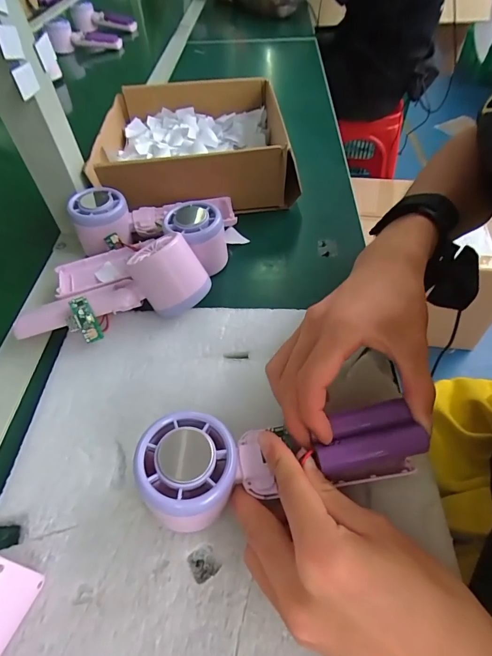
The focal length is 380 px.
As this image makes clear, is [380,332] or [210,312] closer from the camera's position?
[380,332]

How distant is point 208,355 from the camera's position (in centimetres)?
30.8

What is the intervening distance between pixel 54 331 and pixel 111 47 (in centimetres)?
84.2

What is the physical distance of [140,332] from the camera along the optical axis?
32.7 cm

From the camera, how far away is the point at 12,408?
29.2 centimetres

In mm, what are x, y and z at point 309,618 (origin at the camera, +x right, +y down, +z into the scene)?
(26, 122, 157)

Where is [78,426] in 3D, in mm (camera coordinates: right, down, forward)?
(-123, 73, 276)

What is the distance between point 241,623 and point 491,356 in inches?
47.98

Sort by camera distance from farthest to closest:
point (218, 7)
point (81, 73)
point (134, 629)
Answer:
point (218, 7), point (81, 73), point (134, 629)

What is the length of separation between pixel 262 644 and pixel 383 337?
6.99 inches

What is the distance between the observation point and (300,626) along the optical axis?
159 millimetres

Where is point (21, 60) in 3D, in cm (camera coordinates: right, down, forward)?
(-18.0, -21.5, 30.2)

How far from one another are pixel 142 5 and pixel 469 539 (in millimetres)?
2314

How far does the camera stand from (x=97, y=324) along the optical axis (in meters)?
0.31

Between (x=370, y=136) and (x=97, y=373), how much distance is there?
1350 mm

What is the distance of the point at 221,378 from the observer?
297mm

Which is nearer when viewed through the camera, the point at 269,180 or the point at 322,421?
the point at 322,421

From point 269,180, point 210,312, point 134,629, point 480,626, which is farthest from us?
point 269,180

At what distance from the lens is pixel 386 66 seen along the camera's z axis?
110.6cm

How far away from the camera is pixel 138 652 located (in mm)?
197

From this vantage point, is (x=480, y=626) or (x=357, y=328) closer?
(x=480, y=626)

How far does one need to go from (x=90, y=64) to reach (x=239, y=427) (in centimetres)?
98.6

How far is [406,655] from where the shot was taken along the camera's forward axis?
14.6cm
